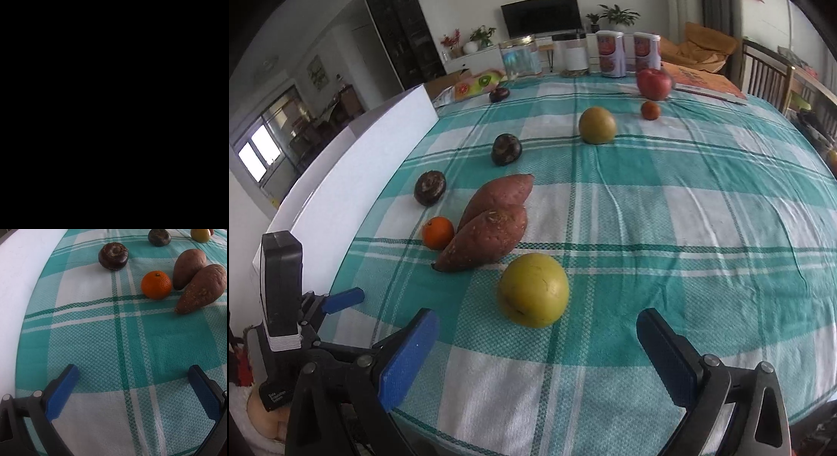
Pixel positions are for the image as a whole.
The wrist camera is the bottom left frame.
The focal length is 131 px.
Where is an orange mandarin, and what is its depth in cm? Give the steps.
Position in the image: (156, 285)
Opposite edges: (140, 285), (172, 285)
Size in pixels = 172 - 140 = 32 px
True size ≈ 3.4 cm
Depth = focal length · true size / size in pixels = 131 · 3.4 / 32 = 13.9 cm
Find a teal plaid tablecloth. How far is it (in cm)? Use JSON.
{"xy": [126, 336], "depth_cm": 12.5}
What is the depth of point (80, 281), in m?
0.16
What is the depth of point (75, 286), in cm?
15.6
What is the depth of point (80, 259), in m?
0.19
